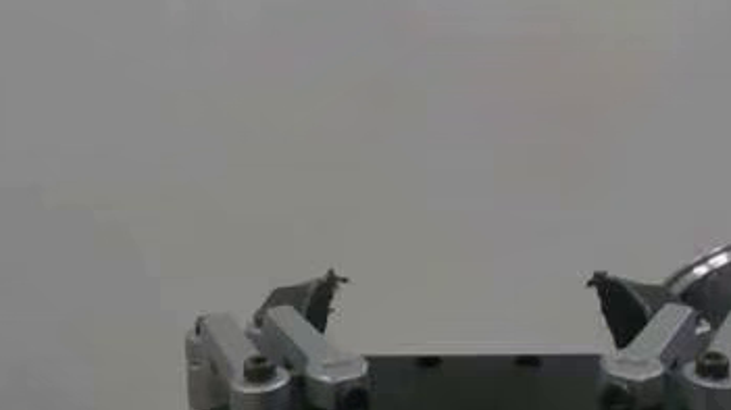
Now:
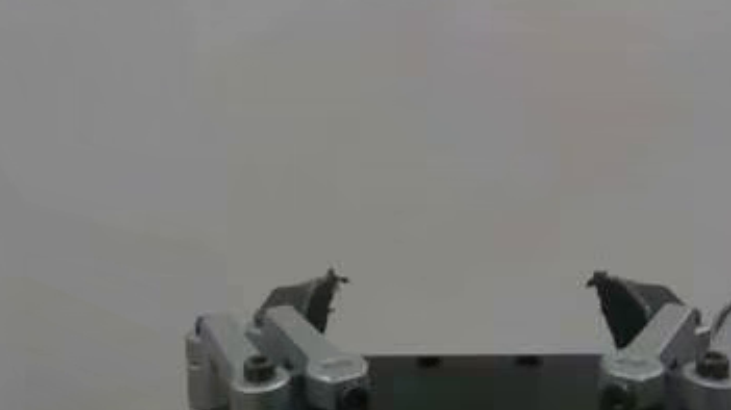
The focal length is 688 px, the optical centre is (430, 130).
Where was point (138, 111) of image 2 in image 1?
[83, 84]
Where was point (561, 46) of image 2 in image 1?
[515, 22]
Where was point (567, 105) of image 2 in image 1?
[521, 80]
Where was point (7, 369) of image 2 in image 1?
out of view
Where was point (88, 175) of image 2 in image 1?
[30, 151]
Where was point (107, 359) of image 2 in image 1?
[52, 339]
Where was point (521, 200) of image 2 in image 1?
[475, 176]
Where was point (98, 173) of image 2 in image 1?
[41, 149]
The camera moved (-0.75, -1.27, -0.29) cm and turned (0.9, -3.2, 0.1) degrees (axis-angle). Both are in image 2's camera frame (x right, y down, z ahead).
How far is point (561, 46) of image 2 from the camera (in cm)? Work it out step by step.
Match in image 1: (515, 22)
Lens distortion: small
Without the rotation = (515, 22) rotated by (-0.9, 3.2, -0.1) degrees = (554, 32)
Parallax in y = 32 - 46 = -14 px
Pixels from centre = 32 - 130 = -98 px
Depth = (focal length * move down - pixels from centre * move ahead) / parallax = (688 * (-1.27) - (-98) * (-0.29)) / (-14) = (-873.76 - 28.42) / (-14) = -902.18 / (-14) = 64.4 cm
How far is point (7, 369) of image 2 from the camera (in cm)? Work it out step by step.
Match in image 1: out of view, so can't triangulate
Depth by eye ~ 65.3 cm
